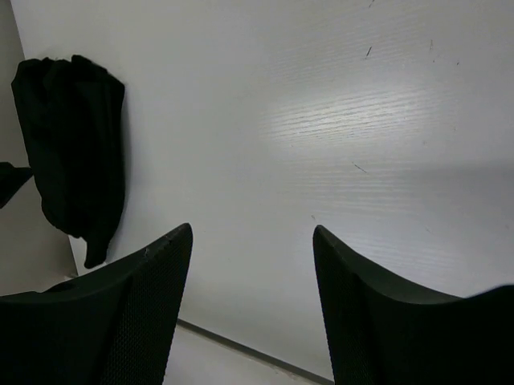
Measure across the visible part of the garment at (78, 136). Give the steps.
True size ≈ 37.8 cm
Endpoints: (62, 60), (105, 257)
Size in the image = sqrt((105 - 62)^2 + (257 - 60)^2) = 202 px
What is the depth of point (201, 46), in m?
0.365
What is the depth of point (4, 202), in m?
0.460
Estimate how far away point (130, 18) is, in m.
0.433
